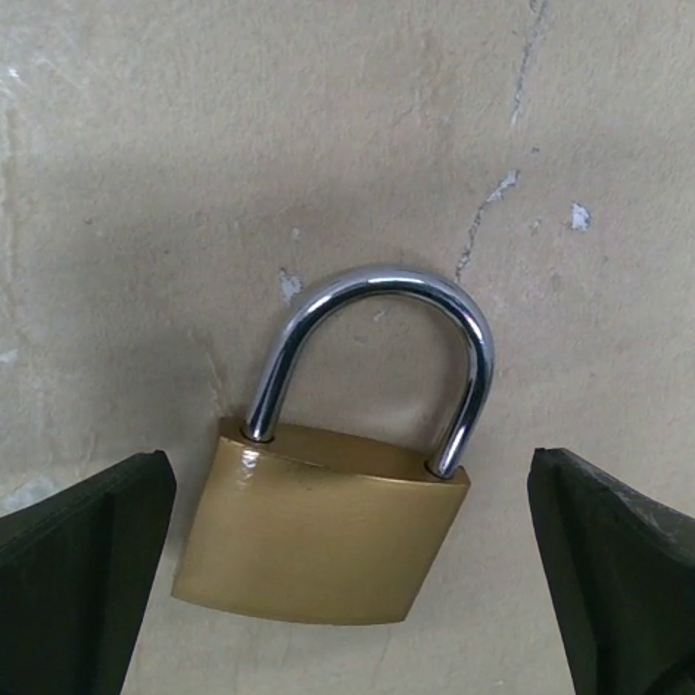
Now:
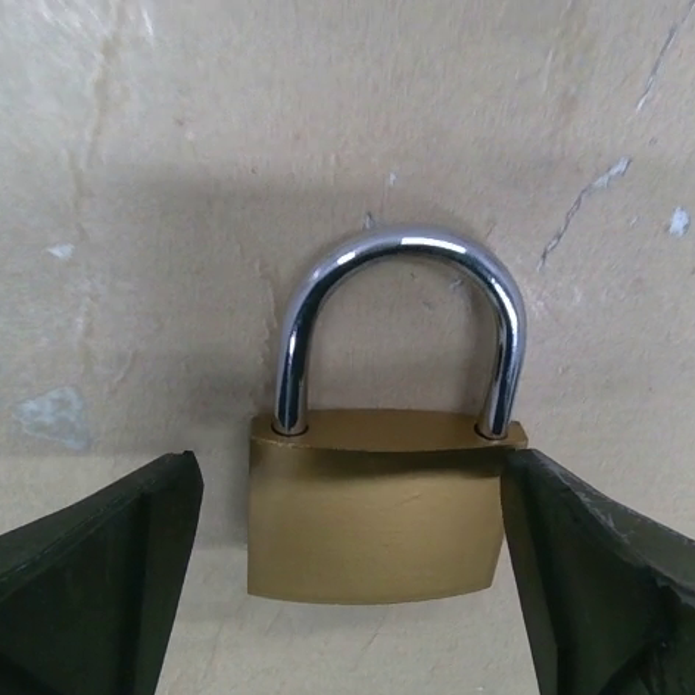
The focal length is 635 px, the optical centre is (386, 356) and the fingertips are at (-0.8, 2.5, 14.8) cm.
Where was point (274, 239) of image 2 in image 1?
[200, 308]
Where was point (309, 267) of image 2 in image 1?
[241, 327]
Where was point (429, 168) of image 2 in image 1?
[328, 217]
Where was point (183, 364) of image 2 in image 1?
[142, 435]
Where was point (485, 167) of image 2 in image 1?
[380, 205]
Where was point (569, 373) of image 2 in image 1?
[509, 375]
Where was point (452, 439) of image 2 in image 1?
[403, 472]
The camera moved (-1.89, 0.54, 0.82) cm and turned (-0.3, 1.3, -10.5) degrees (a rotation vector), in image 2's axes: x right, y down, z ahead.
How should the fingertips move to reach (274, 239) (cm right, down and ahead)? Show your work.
In image 1: (200, 308)
Lens distortion: small
Corrected for the turn = (200, 308) rotated by (0.3, -1.3, 10.5) degrees = (197, 270)
Shift in x = 197 - 274 = -77 px
Pixels from centre = 197 - 386 = -189 px
Depth = (focal length × move right - pixels from centre × move ahead) / shift = (635 × (-1.89) - (-189) × 0.82) / (-77) = (-1200.15 - (-154.98)) / (-77) = -1045.17 / (-77) = 13.6 cm
Right of the camera = (x - centre x) × depth / focal length = (274 - 386) × 13.6 / 635 = -2.4 cm
Down from the camera = (y - centre y) × depth / focal length = (239 - 356) × 13.6 / 635 = -2.5 cm
From the fingertips = (right, down, depth) - fingertips = (-2.4, -2.5, 13.6) - (-0.8, 2.5, 14.8) = (-1.6, -5.0, -1.2) cm
Would the fingertips close on that exact spot? no
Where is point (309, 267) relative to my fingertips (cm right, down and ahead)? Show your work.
In image 1: (241, 327)
Lens distortion: small
Corrected for the turn = (241, 327) rotated by (0.3, -1.3, 10.5) degrees = (234, 296)
Shift in x = 234 - 309 = -75 px
Pixels from centre = 234 - 386 = -152 px
Depth = (focal length × move right - pixels from centre × move ahead) / shift = (635 × (-1.89) - (-152) × 0.82) / (-75) = (-1200.15 - (-124.64)) / (-75) = -1075.51 / (-75) = 14.3 cm
Right of the camera = (x - centre x) × depth / focal length = (309 - 386) × 14.3 / 635 = -1.7 cm
Down from the camera = (y - centre y) × depth / focal length = (267 - 356) × 14.3 / 635 = -2.0 cm
From the fingertips = (right, down, depth) - fingertips = (-1.7, -2.0, 14.3) - (-0.8, 2.5, 14.8) = (-0.9, -4.5, -0.5) cm
Would the fingertips close on that exact spot? no
